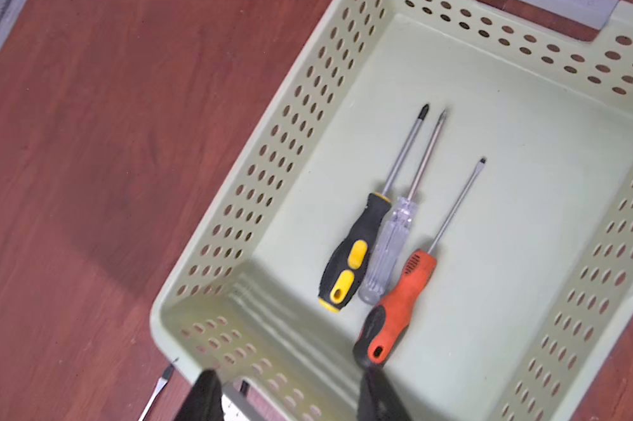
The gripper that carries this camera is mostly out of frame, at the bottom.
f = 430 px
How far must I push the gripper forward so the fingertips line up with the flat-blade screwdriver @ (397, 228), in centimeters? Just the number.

19.3

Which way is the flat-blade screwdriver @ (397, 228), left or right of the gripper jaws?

right

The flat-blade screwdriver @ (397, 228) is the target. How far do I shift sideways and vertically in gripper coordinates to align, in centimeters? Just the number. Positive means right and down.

6.9, 9.5

